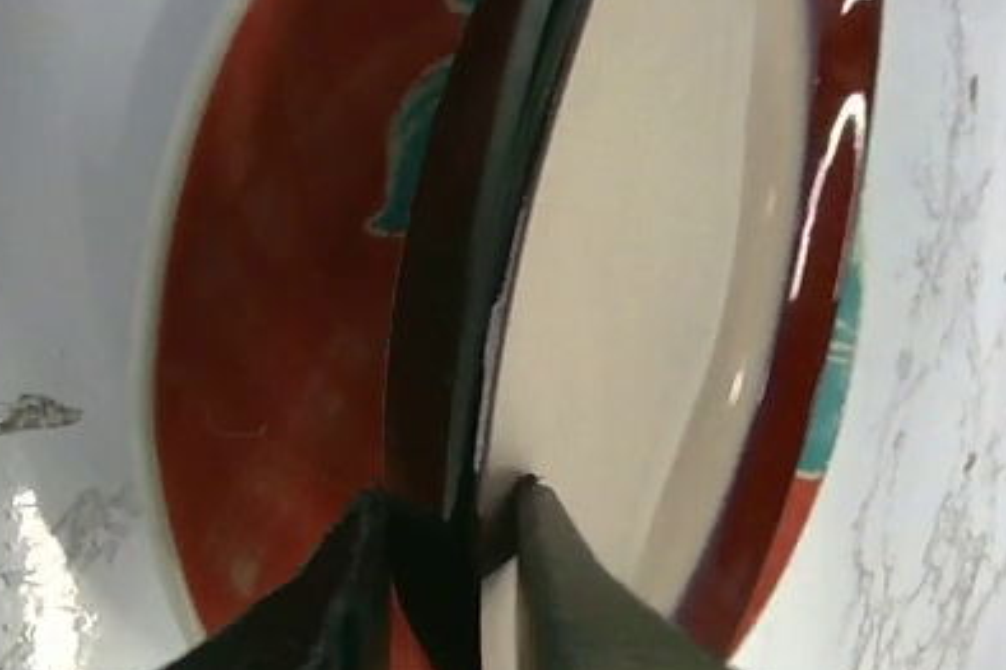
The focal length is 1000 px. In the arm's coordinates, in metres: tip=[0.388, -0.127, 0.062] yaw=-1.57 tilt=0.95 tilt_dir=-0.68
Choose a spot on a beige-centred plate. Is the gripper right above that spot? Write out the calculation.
Beige-centred plate: pixel (655, 228)
Spot straight below the gripper: (454, 508)
Error right in the picture: about 0.059 m
Error up in the picture: about 0.040 m
Picture right, in the arm's axes = (cos(yaw), sin(yaw)) = (cos(-1.57), sin(-1.57)) = (0.001, -1.000)
Picture up, in the arm's axes = (-sin(yaw), cos(yaw)) = (1.000, 0.001)
Move = error right * picture right + error up * picture up = 0.059 * (0.001, -1.000) + 0.040 * (1.000, 0.001) = (0.040, -0.059) m
Goal = tip + move = (0.388, -0.127) + (0.040, -0.059) = (0.428, -0.186) m
Distance to move = sqrt(0.040^2 + (-0.059)^2) = 0.071 m
Lined up (within 0.02 m)? 0.071 >= 0.02, so no
